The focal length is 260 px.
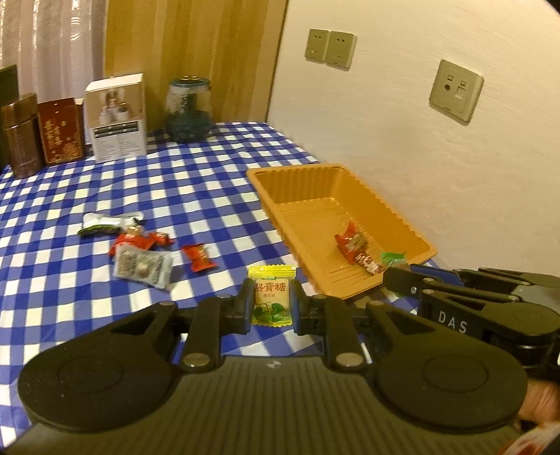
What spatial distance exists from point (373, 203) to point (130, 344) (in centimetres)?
44.2

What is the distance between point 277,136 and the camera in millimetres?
740

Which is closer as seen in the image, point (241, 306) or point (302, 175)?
point (241, 306)

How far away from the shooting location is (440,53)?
0.999 feet

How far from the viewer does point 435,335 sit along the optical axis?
0.205 feet

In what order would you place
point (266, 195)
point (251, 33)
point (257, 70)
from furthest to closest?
1. point (257, 70)
2. point (251, 33)
3. point (266, 195)

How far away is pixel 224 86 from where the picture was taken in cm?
68.7

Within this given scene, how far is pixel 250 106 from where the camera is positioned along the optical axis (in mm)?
775

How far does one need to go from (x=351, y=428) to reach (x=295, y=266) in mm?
332

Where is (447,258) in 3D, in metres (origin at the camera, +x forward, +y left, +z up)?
(0.389, -0.316, -0.068)

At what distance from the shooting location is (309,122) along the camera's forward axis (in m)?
0.656

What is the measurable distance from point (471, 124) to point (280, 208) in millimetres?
367

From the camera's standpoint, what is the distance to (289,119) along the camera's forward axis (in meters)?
0.728

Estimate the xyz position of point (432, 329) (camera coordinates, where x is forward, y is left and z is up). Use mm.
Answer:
(67, -52, -35)

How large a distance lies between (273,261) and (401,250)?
0.690 feet

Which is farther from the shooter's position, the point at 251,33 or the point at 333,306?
the point at 251,33

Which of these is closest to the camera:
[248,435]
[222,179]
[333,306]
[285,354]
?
[248,435]

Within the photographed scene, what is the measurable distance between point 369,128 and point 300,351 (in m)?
0.442

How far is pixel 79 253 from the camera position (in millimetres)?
315

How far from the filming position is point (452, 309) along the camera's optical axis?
102 millimetres

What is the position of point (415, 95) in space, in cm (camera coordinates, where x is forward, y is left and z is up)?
(37.9, -25.8, 22.6)

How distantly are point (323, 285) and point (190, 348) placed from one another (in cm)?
21.9

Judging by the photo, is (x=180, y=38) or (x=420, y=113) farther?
(x=180, y=38)
